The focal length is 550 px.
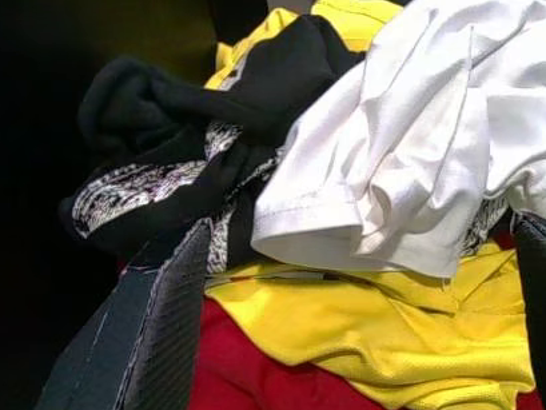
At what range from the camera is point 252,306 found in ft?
0.929

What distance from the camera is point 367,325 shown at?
269 millimetres

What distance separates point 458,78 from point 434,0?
0.057m

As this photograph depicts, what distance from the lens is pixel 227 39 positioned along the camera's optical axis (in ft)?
1.577

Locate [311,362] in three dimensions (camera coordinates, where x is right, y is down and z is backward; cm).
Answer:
(1.9, 7.8, -26.9)

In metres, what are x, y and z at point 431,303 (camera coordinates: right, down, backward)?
(0.084, 0.052, -0.283)

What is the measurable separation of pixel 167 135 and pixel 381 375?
0.550ft

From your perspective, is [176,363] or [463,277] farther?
[463,277]

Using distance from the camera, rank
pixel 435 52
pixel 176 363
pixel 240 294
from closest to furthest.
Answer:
1. pixel 176 363
2. pixel 435 52
3. pixel 240 294

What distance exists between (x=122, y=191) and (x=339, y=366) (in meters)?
0.142

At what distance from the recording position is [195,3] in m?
0.423

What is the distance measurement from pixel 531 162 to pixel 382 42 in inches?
3.64

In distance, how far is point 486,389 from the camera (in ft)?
0.850

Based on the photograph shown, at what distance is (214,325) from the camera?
28.9cm

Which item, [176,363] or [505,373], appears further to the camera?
[505,373]

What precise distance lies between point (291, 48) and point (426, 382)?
18.0 centimetres

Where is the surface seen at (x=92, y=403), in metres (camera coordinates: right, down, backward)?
(-0.022, 0.024, -0.067)

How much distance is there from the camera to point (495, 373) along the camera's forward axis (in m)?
0.264

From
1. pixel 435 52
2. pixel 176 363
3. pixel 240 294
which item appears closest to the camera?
pixel 176 363

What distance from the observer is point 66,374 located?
0.234 feet

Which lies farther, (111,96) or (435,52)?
(111,96)

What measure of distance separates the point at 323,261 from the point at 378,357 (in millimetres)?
53

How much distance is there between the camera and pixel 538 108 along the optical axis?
256 millimetres
